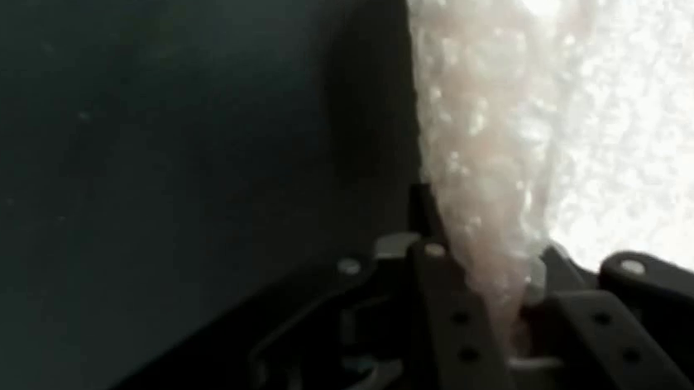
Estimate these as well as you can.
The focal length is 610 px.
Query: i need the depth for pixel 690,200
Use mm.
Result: Around 223 millimeters
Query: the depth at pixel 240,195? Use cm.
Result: Around 20.9 centimeters
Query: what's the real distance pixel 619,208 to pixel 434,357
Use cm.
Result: Around 15.6 centimeters
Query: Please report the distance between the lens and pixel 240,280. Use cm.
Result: Around 21.9 centimeters
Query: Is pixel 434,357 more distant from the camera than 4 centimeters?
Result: Yep
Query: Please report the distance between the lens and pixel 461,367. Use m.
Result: Around 0.088 meters
